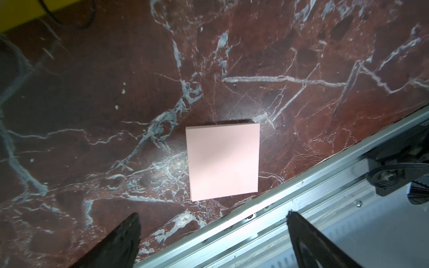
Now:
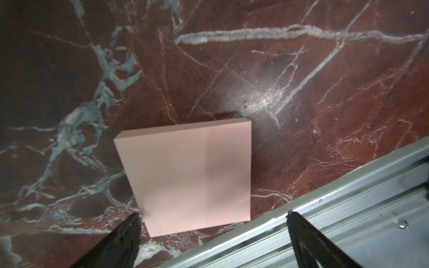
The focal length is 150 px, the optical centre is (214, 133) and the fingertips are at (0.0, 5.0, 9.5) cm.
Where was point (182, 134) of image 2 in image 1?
[222, 129]
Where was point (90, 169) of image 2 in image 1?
[161, 150]
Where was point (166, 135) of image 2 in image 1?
[214, 129]
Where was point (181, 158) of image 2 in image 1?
[220, 143]
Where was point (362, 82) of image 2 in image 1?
[318, 105]
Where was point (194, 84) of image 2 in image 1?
[229, 102]
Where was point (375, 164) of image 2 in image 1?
[334, 157]
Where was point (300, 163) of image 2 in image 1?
[287, 154]
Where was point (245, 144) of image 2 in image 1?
[256, 137]
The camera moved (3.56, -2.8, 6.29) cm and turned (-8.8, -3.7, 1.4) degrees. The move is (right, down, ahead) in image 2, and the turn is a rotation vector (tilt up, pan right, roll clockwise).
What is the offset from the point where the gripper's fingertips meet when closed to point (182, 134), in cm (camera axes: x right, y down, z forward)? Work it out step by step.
Match in image 1: (222, 129)
Lens distortion: small
Corrected for the turn = (222, 129) rotated by (8.8, 3.7, -1.4) degrees = (232, 105)
Shift in x = 232 - 182 = 50 px
Pixels from centre = 232 - 214 = 18 px
Depth = (focal length * move right - pixels from centre * move ahead) / shift = (150 * 3.56 - 18 * 6.29) / 50 = (534 - 113.22) / 50 = 420.78 / 50 = 8.4 cm
Right of the camera = (x - centre x) * depth / focal length = (182 - 214) * 8.4 / 150 = -1.8 cm
Down from the camera = (y - centre y) * depth / focal length = (134 - 133) * 8.4 / 150 = 0.1 cm
Offset = (right, down, depth) - fingertips = (-1.8, 0.1, 8.4) - (0.0, 5.0, 9.5) = (-1.8, -4.9, -1.1) cm
Would the fingertips close on that exact spot? no
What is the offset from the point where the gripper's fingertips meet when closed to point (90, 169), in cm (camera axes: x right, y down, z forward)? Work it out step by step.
Match in image 1: (161, 150)
Lens distortion: small
Corrected for the turn = (161, 150) rotated by (8.8, 3.7, -1.4) degrees = (172, 128)
Shift in x = 172 - 90 = 82 px
Pixels from centre = 172 - 214 = -42 px
Depth = (focal length * move right - pixels from centre * move ahead) / shift = (150 * 3.56 - (-42) * 6.29) / 82 = (534 - (-264.18)) / 82 = 798.18 / 82 = 9.7 cm
Right of the camera = (x - centre x) * depth / focal length = (90 - 214) * 9.7 / 150 = -8.0 cm
Down from the camera = (y - centre y) * depth / focal length = (169 - 133) * 9.7 / 150 = 2.3 cm
Offset = (right, down, depth) - fingertips = (-8.0, 2.3, 9.7) - (0.0, 5.0, 9.5) = (-8.0, -2.7, 0.2) cm
Would the fingertips close on that exact spot? no
